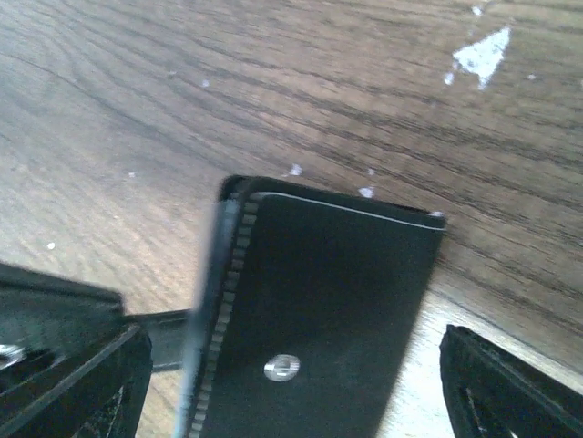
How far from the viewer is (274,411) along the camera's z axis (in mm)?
110

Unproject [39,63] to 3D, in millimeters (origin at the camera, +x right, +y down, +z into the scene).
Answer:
(-182, -113, 256)

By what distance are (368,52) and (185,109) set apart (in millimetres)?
98

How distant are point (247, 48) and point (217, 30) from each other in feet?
0.07

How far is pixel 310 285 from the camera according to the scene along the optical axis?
10.1cm

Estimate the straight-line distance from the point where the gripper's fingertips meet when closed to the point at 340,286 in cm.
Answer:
2.2

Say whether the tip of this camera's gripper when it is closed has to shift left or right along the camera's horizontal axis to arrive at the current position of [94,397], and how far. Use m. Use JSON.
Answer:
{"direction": "left", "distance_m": 0.043}

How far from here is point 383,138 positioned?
0.13m

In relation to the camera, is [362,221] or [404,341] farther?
[404,341]

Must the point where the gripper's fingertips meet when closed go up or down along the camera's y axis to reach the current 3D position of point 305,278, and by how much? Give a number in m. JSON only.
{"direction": "up", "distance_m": 0.018}

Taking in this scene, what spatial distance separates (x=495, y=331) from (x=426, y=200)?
0.05 m

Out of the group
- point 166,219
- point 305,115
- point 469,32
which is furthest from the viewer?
point 166,219

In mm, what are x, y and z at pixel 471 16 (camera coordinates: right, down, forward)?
(60, -67, 117)

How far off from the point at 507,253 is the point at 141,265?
185mm

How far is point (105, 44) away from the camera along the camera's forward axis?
0.22 metres

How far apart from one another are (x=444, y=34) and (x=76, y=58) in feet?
0.74

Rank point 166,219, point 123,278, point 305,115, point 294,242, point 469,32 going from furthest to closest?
point 123,278
point 166,219
point 305,115
point 469,32
point 294,242

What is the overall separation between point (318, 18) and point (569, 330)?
0.466 feet

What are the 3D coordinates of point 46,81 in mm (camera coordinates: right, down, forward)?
(-175, -99, 253)

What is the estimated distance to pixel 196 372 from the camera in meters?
0.10

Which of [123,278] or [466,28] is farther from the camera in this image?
[123,278]

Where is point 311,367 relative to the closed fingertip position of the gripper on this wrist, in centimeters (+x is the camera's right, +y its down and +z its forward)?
(0.5, 1.2, 1.5)

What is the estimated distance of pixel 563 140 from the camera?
0.11 metres

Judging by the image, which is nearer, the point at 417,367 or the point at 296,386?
the point at 296,386

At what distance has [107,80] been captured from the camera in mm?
216

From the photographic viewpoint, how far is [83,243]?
23.9cm

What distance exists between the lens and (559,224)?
107 millimetres
